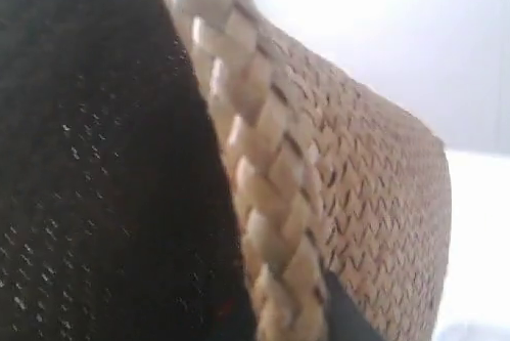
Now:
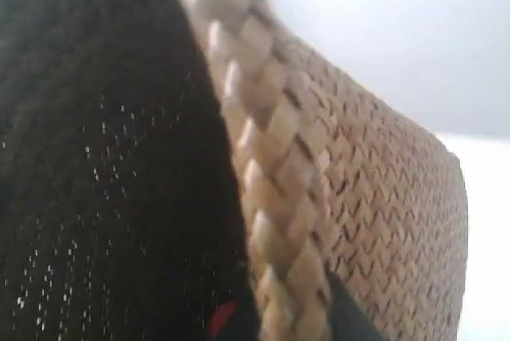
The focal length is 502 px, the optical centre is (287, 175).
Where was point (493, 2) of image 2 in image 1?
out of view
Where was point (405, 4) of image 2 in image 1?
out of view
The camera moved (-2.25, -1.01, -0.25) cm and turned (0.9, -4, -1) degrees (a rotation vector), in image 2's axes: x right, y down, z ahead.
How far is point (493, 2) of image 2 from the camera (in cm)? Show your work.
Same point in image 1: out of view, so can't triangulate
Depth by eye ≈ 65.8 cm
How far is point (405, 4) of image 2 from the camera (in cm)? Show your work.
Same point in image 1: out of view, so can't triangulate
Depth by eye ≈ 72.2 cm
